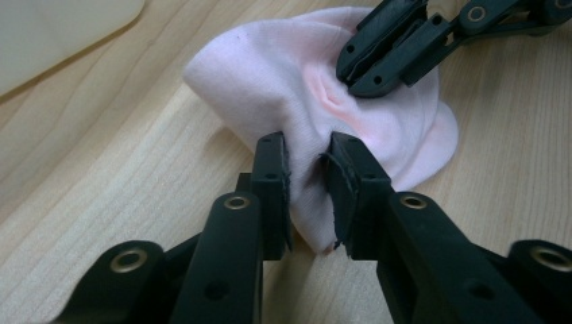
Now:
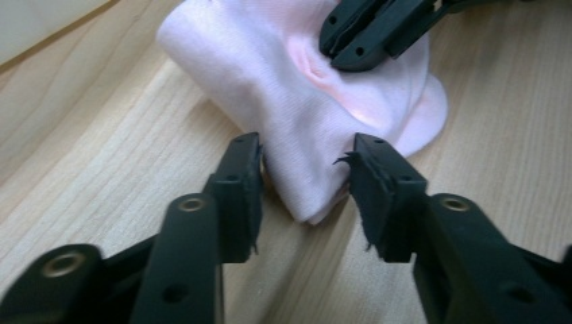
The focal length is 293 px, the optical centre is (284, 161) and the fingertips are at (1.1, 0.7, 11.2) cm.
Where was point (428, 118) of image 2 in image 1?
[440, 143]
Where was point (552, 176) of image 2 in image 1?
[559, 201]
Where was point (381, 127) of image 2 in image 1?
[396, 153]
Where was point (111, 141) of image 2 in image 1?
[127, 165]
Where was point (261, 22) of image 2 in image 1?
[280, 53]
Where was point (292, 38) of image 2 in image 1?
[307, 66]
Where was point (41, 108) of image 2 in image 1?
[55, 131]
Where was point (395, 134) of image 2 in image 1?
[410, 159]
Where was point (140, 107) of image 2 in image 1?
[156, 131]
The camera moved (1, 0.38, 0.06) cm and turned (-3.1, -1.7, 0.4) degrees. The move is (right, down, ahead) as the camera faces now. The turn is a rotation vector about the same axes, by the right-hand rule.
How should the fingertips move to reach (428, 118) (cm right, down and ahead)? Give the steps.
Same point in image 1: (440, 143)
Lens distortion: small
Without the rotation = (440, 143) rotated by (3.1, 1.7, -0.4) degrees = (452, 125)
Shift in x = 452 - 428 = 24 px
Pixels from centre = 452 - 284 = 168 px
Depth = (focal length × move right - pixels from centre × move ahead) / shift = (293 × 1 - 168 × 0.06) / 24 = (293 - 10.08) / 24 = 282.92 / 24 = 11.8 cm
Right of the camera = (x - centre x) × depth / focal length = (428 - 284) × 11.8 / 293 = 5.8 cm
Down from the camera = (y - centre y) × depth / focal length = (118 - 161) × 11.8 / 293 = -1.7 cm
Offset = (right, down, depth) - fingertips = (5.8, -1.7, 11.8) - (1.1, 0.7, 11.2) = (4.7, -2.4, 0.6) cm
Between the fingers? no
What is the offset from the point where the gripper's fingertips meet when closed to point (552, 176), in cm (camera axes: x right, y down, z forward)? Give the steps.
Same point in image 1: (559, 201)
Lens distortion: small
Without the rotation = (559, 201) rotated by (3.1, 1.7, -0.4) degrees = (574, 184)
Shift in x = 574 - 552 = 22 px
Pixels from centre = 574 - 284 = 290 px
Depth = (focal length × move right - pixels from centre × move ahead) / shift = (293 × 1 - 290 × 0.06) / 22 = (293 - 17.4) / 22 = 275.6 / 22 = 12.5 cm
Right of the camera ≈ 11.6 cm
Down from the camera ≈ 0.6 cm
Offset = (right, down, depth) - fingertips = (11.6, 0.6, 12.5) - (1.1, 0.7, 11.2) = (10.5, -0.1, 1.3) cm
Between the fingers? no
